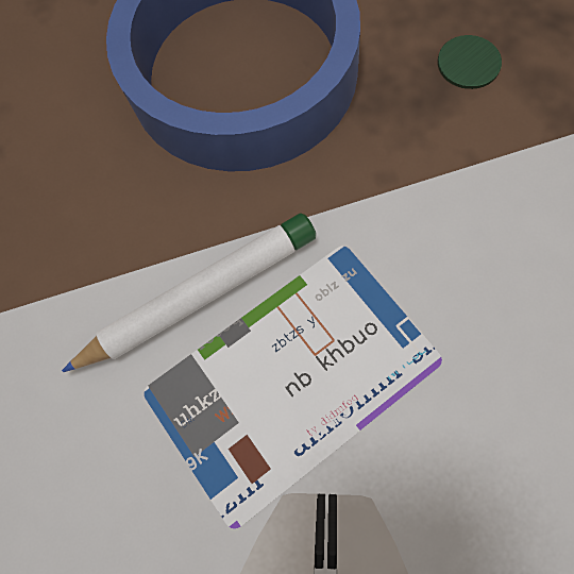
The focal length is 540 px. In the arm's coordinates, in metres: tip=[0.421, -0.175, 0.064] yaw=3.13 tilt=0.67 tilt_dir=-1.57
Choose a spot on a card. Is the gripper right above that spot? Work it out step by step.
Card: at (289, 384)
Spot straight below the gripper: (329, 490)
Offset right in the image ≈ -0.013 m
Offset up in the image ≈ 0.033 m
Image right, in the arm's axes = (cos(yaw), sin(yaw)) = (cos(3.13), sin(3.13)) = (-1.000, 0.012)
Image up, in the arm's axes = (-sin(yaw), cos(yaw)) = (-0.012, -1.000)
Move = offset right × image right + offset up × image up = -0.013 × (-1.000, 0.012) + 0.033 × (-0.012, -1.000) = (0.013, -0.033) m
New position = tip + move = (0.421, -0.175) + (0.013, -0.033) = (0.434, -0.208) m
Distance to move = √(0.013² + (-0.033)²) = 0.035 m
Lined up (within 0.02 m)? 0.035 ≥ 0.02, so no
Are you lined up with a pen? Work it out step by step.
Pen: at (196, 291)
Spot straight below the gripper: (329, 490)
Offset right in the image ≈ -0.045 m
Offset up in the image ≈ 0.061 m
Image right, in the arm's axes = (cos(yaw), sin(yaw)) = (cos(3.13), sin(3.13)) = (-1.000, 0.012)
Image up, in the arm's axes = (-sin(yaw), cos(yaw)) = (-0.012, -1.000)
Move = offset right × image right + offset up × image up = -0.045 × (-1.000, 0.012) + 0.061 × (-0.012, -1.000) = (0.044, -0.062) m
New position = tip + move = (0.421, -0.175) + (0.044, -0.062) = (0.465, -0.237) m
Distance to move = √(0.044² + (-0.062)²) = 0.076 m
Lined up (within 0.02 m)? 0.076 ≥ 0.02, so no
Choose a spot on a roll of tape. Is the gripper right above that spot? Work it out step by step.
Roll of tape: at (240, 131)
Spot straight below the gripper: (329, 490)
Offset right in the image ≈ -0.032 m
Offset up in the image ≈ 0.115 m
Image right, in the arm's axes = (cos(yaw), sin(yaw)) = (cos(3.13), sin(3.13)) = (-1.000, 0.012)
Image up, in the arm's axes = (-sin(yaw), cos(yaw)) = (-0.012, -1.000)
Move = offset right × image right + offset up × image up = -0.032 × (-1.000, 0.012) + 0.115 × (-0.012, -1.000) = (0.031, -0.115) m
New position = tip + move = (0.421, -0.175) + (0.031, -0.115) = (0.452, -0.290) m
Distance to move = √(0.031² + (-0.115)²) = 0.119 m
Lined up (within 0.02 m)? 0.119 ≥ 0.02, so no
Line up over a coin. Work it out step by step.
Coin: at (469, 62)
Spot straight below the gripper: (329, 490)
Offset right in the image ≈ 0.053 m
Offset up in the image ≈ 0.162 m
Image right, in the arm's axes = (cos(yaw), sin(yaw)) = (cos(3.13), sin(3.13)) = (-1.000, 0.012)
Image up, in the arm's axes = (-sin(yaw), cos(yaw)) = (-0.012, -1.000)
Move = offset right × image right + offset up × image up = 0.053 × (-1.000, 0.012) + 0.162 × (-0.012, -1.000) = (-0.055, -0.161) m
New position = tip + move = (0.421, -0.175) + (-0.055, -0.161) = (0.366, -0.336) m
Distance to move = √((-0.055)² + (-0.161)²) = 0.170 m
Lined up to begin with (within 0.02 m)? 0.170 ≥ 0.02, so no
